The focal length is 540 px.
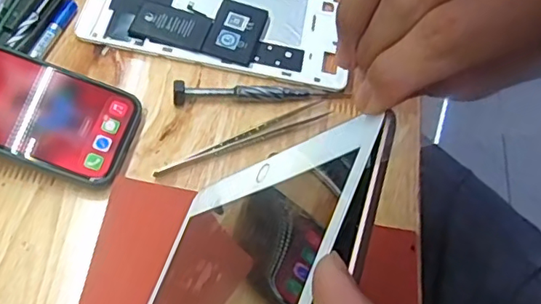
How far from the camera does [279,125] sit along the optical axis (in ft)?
1.250

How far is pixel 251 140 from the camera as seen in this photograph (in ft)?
1.231

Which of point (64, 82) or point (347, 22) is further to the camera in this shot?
point (64, 82)

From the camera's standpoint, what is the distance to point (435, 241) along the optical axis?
55.6 centimetres

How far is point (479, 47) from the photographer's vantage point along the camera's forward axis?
0.170 meters

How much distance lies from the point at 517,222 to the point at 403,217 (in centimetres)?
27.8

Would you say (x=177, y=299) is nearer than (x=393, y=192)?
Yes

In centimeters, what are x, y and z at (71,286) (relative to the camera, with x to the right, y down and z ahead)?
(-11.9, 8.0, 31.5)

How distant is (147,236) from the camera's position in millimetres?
329

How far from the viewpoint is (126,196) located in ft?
1.111

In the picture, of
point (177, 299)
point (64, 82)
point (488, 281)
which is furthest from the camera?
point (488, 281)

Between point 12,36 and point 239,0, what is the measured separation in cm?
17.5

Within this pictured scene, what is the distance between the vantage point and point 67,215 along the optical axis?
1.100 ft

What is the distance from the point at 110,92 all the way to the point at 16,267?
0.419ft

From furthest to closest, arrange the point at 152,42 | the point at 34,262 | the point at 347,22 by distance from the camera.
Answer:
the point at 152,42, the point at 34,262, the point at 347,22

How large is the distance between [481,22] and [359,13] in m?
0.046

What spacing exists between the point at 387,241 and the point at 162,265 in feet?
0.459

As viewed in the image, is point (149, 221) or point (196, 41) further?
point (196, 41)

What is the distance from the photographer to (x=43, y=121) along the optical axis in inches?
13.28

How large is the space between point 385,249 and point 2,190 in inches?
9.67

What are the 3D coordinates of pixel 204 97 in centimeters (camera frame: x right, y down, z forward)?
(-4.8, -3.9, 38.4)

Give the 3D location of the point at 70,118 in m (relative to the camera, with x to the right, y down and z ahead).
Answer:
(-0.132, -0.022, 0.345)

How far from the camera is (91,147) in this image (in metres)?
0.341
